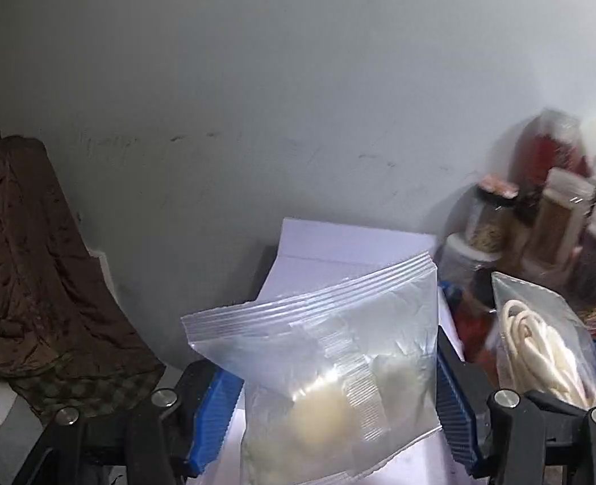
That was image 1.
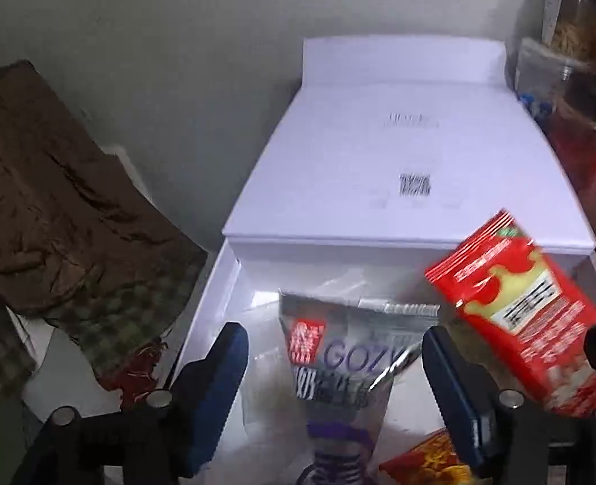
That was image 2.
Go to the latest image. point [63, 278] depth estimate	50.2 centimetres
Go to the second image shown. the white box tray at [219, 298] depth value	19.4 centimetres
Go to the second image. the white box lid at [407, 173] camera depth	21.1 centimetres
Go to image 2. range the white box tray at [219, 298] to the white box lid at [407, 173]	13.8 centimetres
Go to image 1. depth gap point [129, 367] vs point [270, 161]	13.8 centimetres
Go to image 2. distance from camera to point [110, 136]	61.9 centimetres
